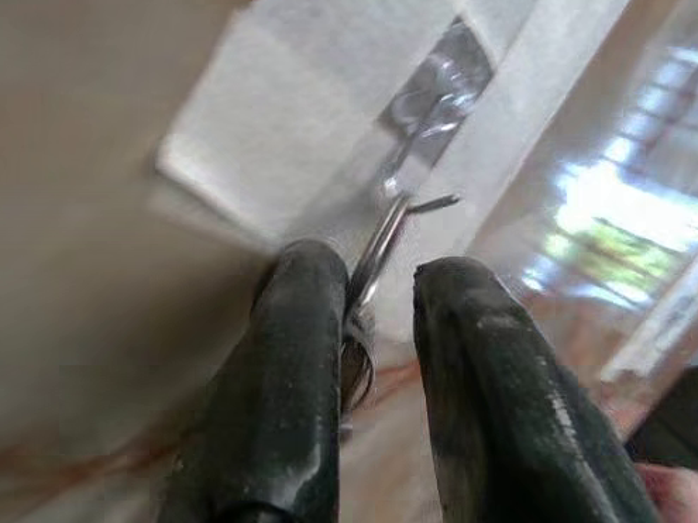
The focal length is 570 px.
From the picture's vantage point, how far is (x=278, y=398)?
6.2cm

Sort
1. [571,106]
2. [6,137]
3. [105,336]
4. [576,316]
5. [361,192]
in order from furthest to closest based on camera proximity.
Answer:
[576,316] → [571,106] → [361,192] → [105,336] → [6,137]

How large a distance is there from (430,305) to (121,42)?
60 millimetres

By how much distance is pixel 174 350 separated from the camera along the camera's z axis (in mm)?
102

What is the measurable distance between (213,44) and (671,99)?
0.164m

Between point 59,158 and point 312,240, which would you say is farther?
point 312,240

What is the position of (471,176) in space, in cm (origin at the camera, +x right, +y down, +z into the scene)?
(2.8, -2.0, 13.3)

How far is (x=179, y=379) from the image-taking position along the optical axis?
106 millimetres

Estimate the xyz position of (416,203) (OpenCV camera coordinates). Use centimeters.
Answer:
(1.5, -1.3, 12.5)

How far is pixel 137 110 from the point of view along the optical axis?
75 mm

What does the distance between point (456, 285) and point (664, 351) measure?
1.229ft

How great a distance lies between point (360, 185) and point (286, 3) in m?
0.039

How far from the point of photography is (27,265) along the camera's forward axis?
0.250ft

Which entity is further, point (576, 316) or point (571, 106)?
point (576, 316)

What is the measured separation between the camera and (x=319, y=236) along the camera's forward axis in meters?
0.112

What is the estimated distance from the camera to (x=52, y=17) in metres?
0.062

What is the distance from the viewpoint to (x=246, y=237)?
99 millimetres
